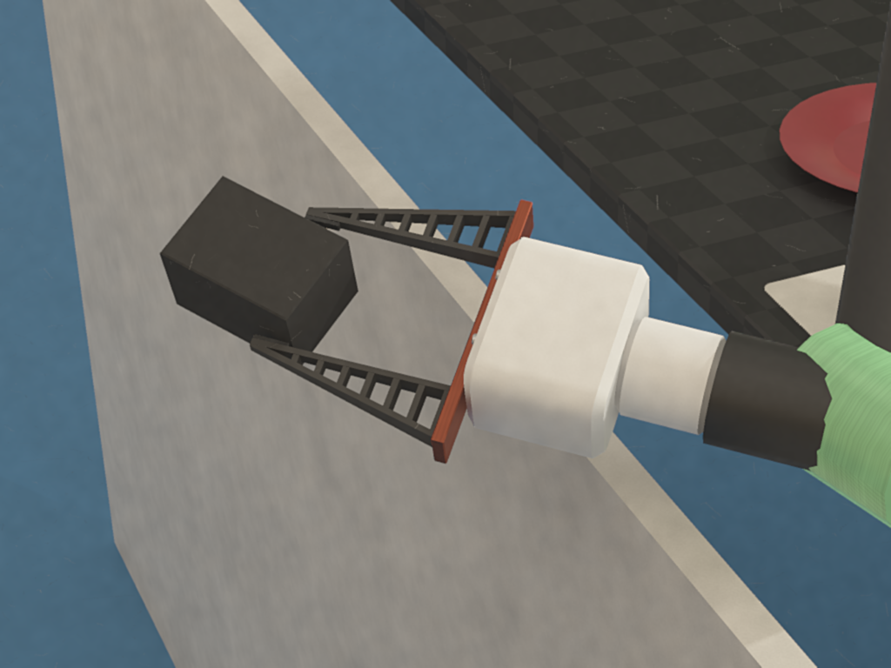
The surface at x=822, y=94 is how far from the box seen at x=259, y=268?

0.91 metres

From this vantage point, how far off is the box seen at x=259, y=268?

0.95 metres

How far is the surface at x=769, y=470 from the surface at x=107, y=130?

0.91 metres

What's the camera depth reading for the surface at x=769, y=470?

2.38 metres

